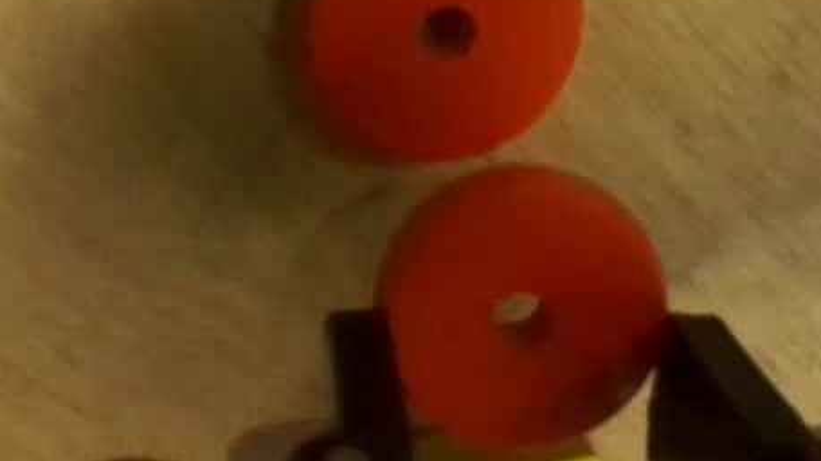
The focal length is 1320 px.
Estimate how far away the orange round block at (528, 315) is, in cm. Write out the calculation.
Real span ≈ 3.6 cm
Edge pixels: (484, 170), (566, 439)
Span in pixels = √((566 - 484)² + (439 - 170)²) = 281 px
Distance from the camera = focal length · real span / span in pixels = 1320 · 3.6 / 281 = 16.9 cm
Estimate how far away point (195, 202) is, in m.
0.19
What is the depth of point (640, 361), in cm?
16.5
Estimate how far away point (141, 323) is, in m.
0.20
